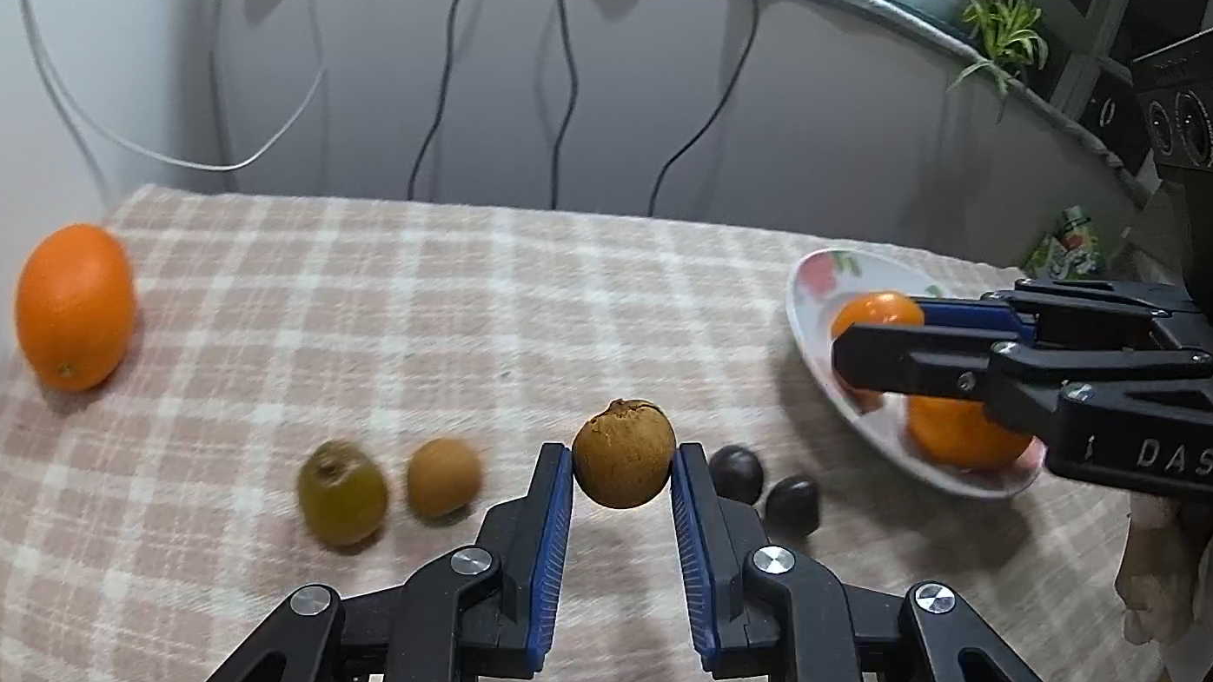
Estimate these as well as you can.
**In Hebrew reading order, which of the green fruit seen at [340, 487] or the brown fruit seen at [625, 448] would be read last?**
the green fruit

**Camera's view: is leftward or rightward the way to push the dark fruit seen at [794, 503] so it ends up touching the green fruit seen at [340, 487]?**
leftward

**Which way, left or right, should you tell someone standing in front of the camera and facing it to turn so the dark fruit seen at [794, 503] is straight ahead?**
left

